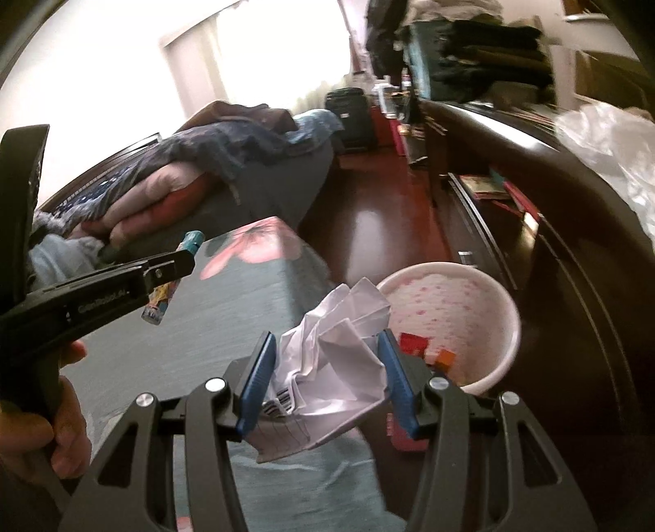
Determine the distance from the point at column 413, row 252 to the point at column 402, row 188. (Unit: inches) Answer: 28.8
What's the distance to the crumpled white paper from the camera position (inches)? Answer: 4.4
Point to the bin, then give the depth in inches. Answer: column 483, row 295, 13.4 inches
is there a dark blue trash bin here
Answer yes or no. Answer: No.
